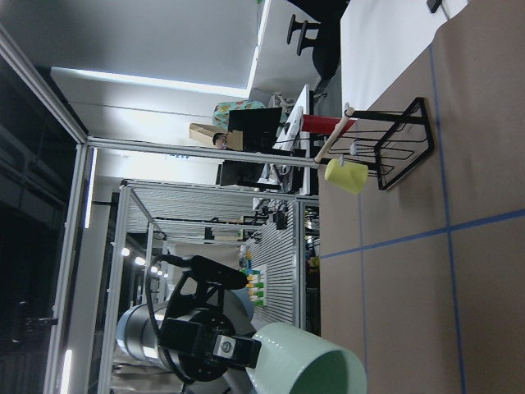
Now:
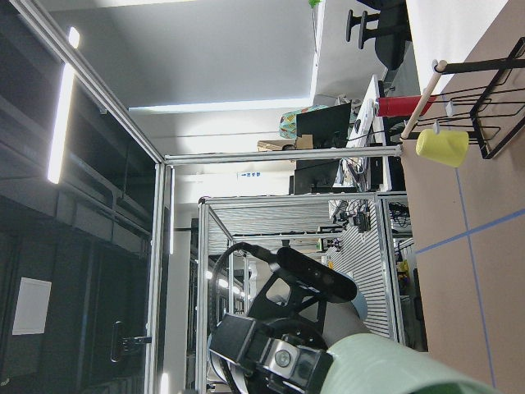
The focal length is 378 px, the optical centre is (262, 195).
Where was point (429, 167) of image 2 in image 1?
[339, 184]
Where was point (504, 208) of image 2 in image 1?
[389, 234]
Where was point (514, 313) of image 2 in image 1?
[385, 321]
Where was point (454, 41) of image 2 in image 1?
[373, 76]
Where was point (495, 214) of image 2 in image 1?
[382, 237]
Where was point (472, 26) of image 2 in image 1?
[388, 68]
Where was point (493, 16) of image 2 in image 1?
[405, 65]
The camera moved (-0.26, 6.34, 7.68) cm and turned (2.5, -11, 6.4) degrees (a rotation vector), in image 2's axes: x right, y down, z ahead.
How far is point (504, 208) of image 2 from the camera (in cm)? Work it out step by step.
Same point in image 1: (389, 234)
Lens distortion: small
Without the rotation = (389, 234) rotated by (-2.5, 11, -6.4) degrees = (482, 235)
Shift in y = 235 - 208 = 27 px
Pixels from centre = 235 - 195 = 40 px
Depth = (focal length * move down - pixels from centre * move ahead) / shift = (378 * 6.34 - 40 * 7.68) / 27 = (2396.52 - 307.2) / 27 = 2089.32 / 27 = 77.4 cm
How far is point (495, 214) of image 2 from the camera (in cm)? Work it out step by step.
Same point in image 1: (382, 237)
Lens distortion: small
Without the rotation = (382, 237) rotated by (-2.5, 11, -6.4) degrees = (474, 239)
Shift in y = 239 - 214 = 25 px
Pixels from centre = 239 - 195 = 44 px
Depth = (focal length * move down - pixels from centre * move ahead) / shift = (378 * 6.34 - 44 * 7.68) / 25 = (2396.52 - 337.92) / 25 = 2058.6 / 25 = 82.3 cm
